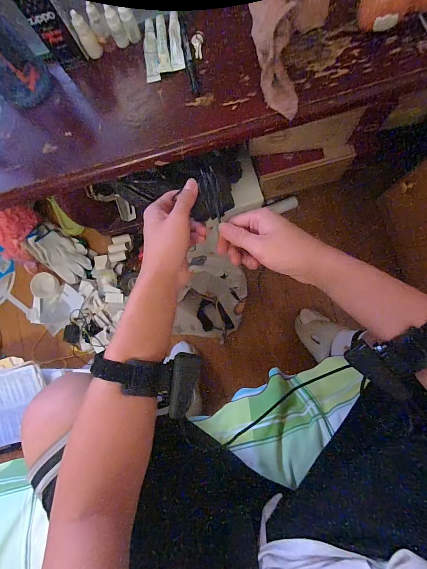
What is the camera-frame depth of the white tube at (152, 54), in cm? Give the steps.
Edge pixels: (147, 19), (154, 83)
Physical span across the line of sight ~ 10.6 cm
Span in the image = sqrt((154 - 147)**2 + (83 - 19)**2) = 64 px
Focal length ~ 290 px
Distance from the camera = focal length * physical span / span in the image = 290 * 10.6 / 64 = 48.0 cm
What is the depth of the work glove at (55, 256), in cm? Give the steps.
Edge pixels: (30, 236), (87, 278)
Physical span across the line of sight ~ 23.6 cm
Span in the image = sqrt((87 - 30)**2 + (278 - 236)**2) = 71 px
Distance from the camera = focal length * physical span / span in the image = 290 * 23.6 / 71 = 96.4 cm
